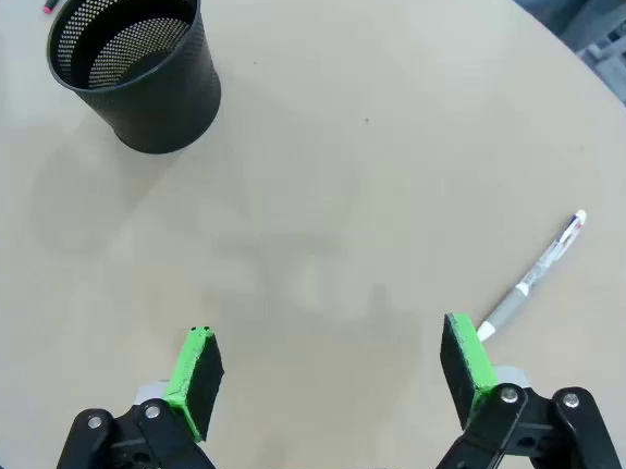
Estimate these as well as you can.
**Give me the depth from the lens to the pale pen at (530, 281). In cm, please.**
26.2 cm

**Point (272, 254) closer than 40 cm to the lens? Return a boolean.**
true

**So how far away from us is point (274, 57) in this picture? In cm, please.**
25.9 cm

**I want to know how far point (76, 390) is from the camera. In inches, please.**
8.7 in

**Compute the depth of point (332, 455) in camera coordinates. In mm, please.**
235 mm

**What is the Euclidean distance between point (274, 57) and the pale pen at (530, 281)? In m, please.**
0.247 m

